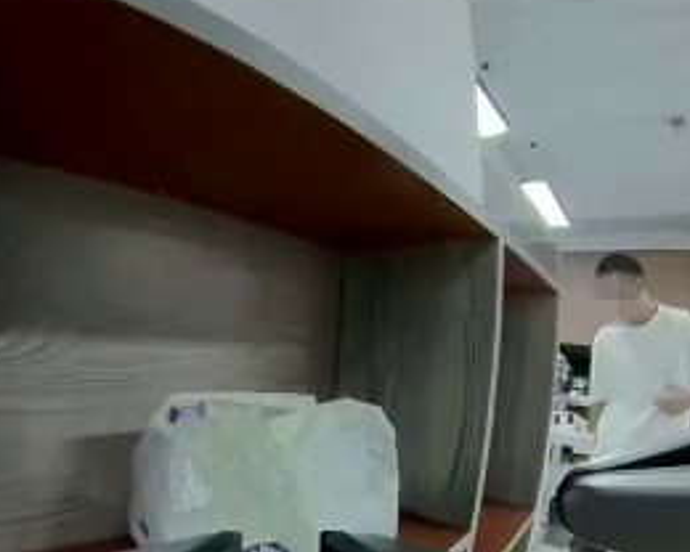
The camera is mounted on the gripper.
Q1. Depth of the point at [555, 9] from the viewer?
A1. approx. 166.6 cm

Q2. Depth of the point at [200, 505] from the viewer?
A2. approx. 14.3 cm

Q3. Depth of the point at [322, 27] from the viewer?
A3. approx. 34.5 cm

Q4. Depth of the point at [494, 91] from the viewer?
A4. approx. 236.0 cm

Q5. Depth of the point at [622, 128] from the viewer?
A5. approx. 253.3 cm

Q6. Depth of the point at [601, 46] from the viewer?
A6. approx. 184.1 cm

